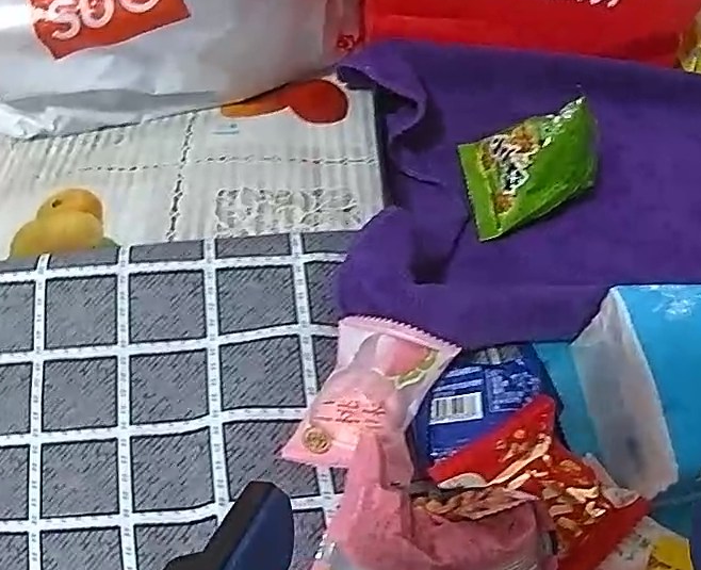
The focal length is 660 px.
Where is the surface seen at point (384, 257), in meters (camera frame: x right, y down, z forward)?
(0.014, -0.012, 0.277)

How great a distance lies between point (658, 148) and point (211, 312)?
29.9 cm

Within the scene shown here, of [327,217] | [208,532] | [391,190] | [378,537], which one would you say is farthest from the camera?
[327,217]

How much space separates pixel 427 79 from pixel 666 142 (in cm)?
16.6

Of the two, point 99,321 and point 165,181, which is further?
point 165,181

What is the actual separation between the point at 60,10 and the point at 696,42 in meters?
0.435

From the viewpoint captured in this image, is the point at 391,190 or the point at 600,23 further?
the point at 600,23

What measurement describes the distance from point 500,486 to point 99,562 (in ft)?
0.514

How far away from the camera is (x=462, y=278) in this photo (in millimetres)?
311

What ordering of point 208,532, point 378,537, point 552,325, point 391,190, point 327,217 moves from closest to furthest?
point 378,537, point 208,532, point 552,325, point 391,190, point 327,217

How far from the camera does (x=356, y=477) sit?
0.716 feet

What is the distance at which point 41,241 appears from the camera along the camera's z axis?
0.323 metres

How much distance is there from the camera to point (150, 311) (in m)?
0.292

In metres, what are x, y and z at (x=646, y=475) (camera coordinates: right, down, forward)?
(0.110, 0.073, 0.222)

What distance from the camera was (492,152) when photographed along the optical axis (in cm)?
34.7

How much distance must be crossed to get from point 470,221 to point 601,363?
0.363ft

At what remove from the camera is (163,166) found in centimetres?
36.4

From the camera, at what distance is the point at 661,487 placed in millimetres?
212

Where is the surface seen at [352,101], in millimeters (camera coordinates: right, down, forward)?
(-2, -118, 415)

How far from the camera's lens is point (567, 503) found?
21.5cm

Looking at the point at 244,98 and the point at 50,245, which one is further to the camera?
the point at 244,98

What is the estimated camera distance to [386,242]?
0.281 m

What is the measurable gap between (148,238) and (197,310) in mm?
60
